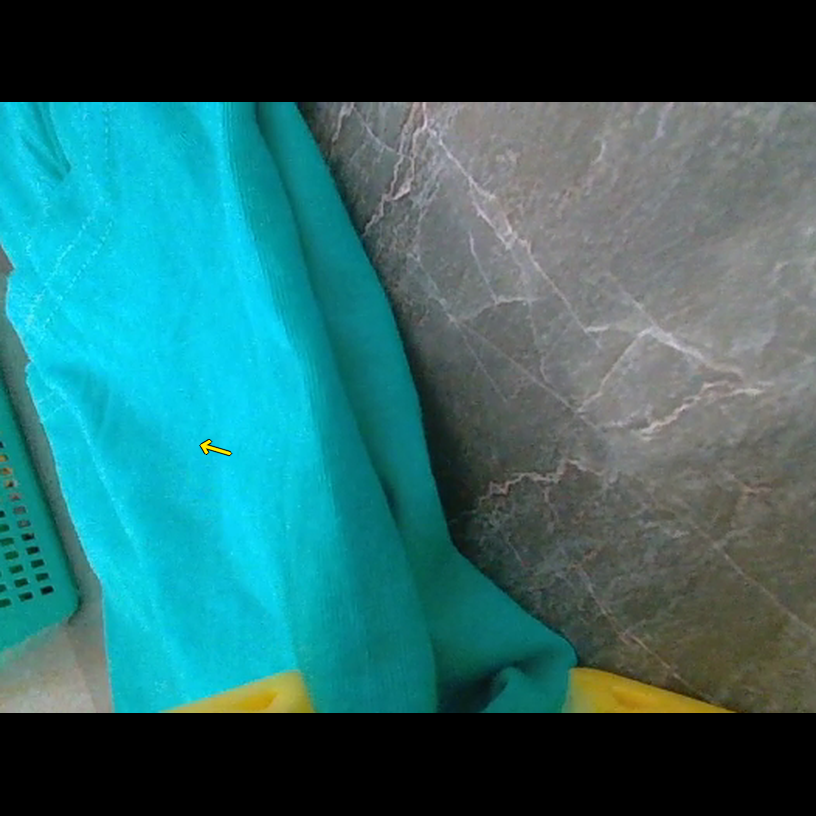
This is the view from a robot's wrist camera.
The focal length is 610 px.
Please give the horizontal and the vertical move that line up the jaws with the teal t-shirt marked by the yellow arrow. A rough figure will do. 60 mm to the left, then 11 mm up
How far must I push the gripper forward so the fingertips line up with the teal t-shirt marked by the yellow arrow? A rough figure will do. 71 mm
